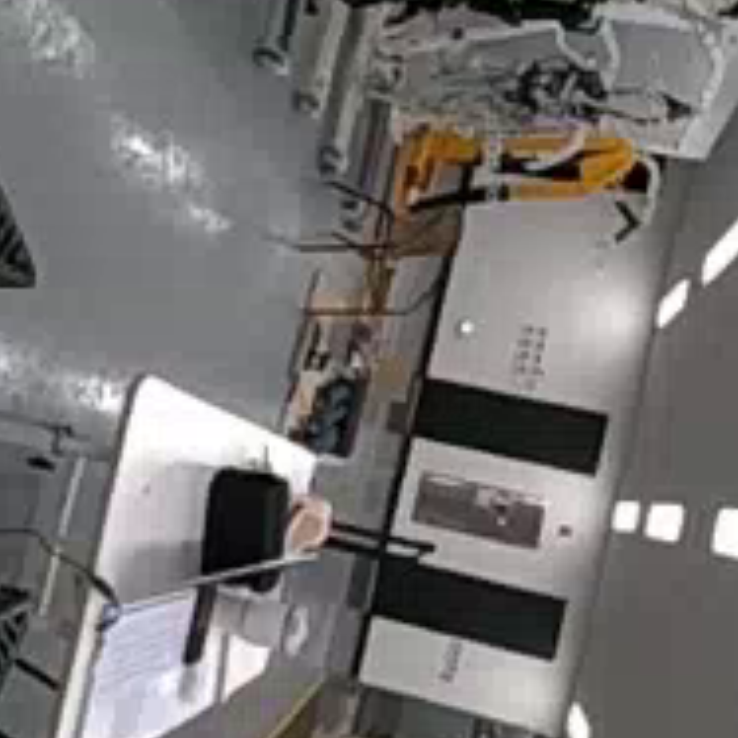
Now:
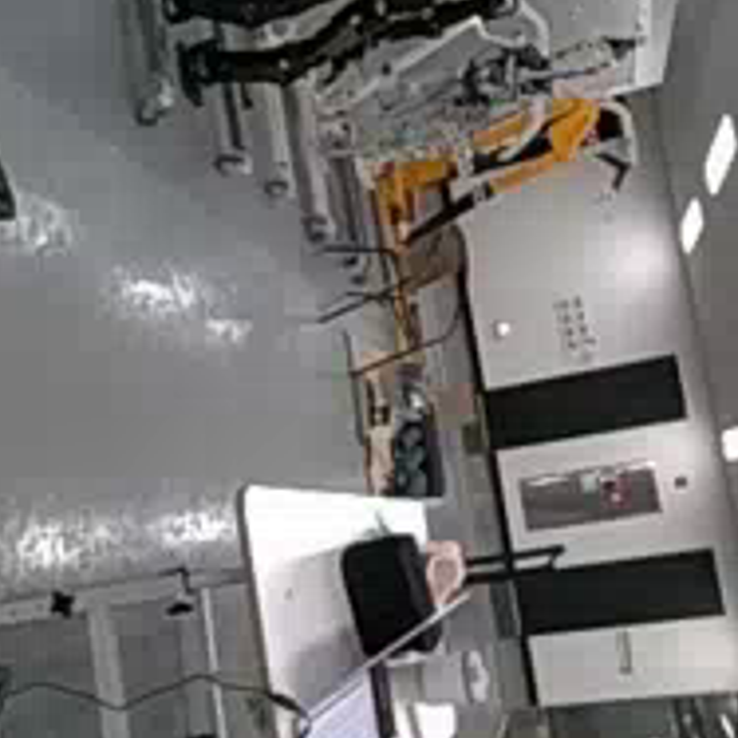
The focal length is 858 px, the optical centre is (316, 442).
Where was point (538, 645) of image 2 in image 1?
[379, 626]
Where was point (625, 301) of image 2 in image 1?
[585, 349]
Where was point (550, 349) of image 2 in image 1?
[500, 364]
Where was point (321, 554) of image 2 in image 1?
[194, 466]
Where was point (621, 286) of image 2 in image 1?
[587, 333]
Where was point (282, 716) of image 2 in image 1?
[95, 598]
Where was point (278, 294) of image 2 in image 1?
[267, 206]
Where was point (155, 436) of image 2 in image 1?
[91, 293]
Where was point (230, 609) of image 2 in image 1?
[94, 484]
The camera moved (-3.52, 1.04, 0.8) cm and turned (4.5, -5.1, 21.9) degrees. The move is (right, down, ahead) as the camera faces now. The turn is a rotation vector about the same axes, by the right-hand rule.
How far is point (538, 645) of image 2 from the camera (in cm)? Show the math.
In image 1: (379, 626)
Lens distortion: small
With the camera's turn undone = (379, 626) rotated by (-4.5, 5.1, -21.9) degrees = (536, 646)
Shift in x = 536 − 538 = -2 px, too small to triangulate
Estimated depth ≈ 948.7 cm
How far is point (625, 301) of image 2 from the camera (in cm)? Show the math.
In image 1: (585, 349)
Lens distortion: small
With the camera's turn undone = (585, 349) rotated by (-4.5, 5.1, -21.9) degrees = (623, 303)
Shift in x = 623 − 625 = -2 px, too small to triangulate
Estimated depth ≈ 930.7 cm
